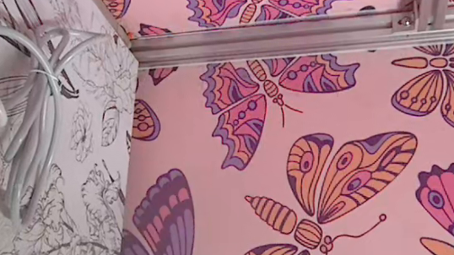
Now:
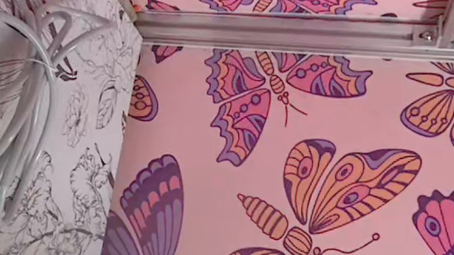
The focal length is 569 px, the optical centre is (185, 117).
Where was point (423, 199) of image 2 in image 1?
[423, 175]
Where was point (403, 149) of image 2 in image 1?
[398, 131]
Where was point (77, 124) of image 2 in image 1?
[83, 140]
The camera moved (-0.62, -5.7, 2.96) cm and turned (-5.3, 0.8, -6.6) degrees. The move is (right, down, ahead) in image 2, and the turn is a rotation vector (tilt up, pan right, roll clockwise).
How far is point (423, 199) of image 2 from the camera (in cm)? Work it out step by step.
In image 1: (423, 175)
Lens distortion: small, but non-square pixels can throw off triangulation
Estimated depth ≈ 68.1 cm
